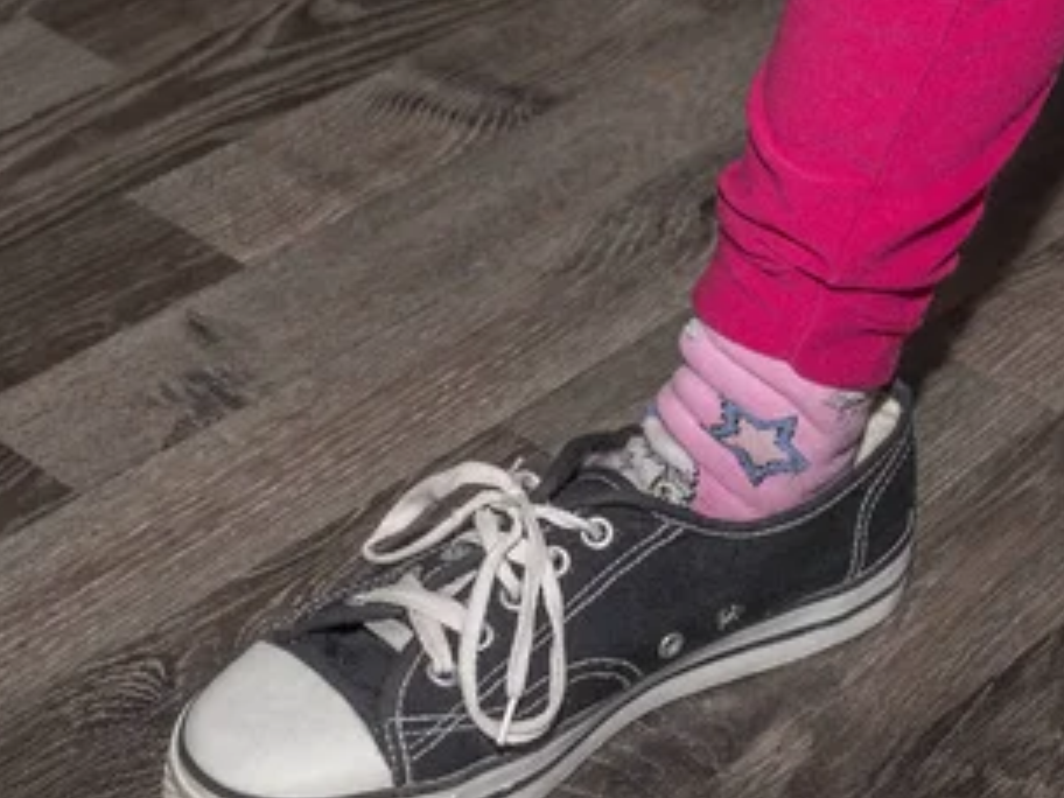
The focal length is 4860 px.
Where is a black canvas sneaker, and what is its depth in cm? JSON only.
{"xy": [516, 649], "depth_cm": 129.2}
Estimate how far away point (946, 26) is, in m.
1.249
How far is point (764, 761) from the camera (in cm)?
133.7
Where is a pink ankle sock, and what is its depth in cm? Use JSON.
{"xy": [750, 428], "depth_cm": 131.7}
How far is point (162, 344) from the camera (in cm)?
150.5
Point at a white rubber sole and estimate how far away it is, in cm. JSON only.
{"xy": [505, 782], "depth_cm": 129.5}
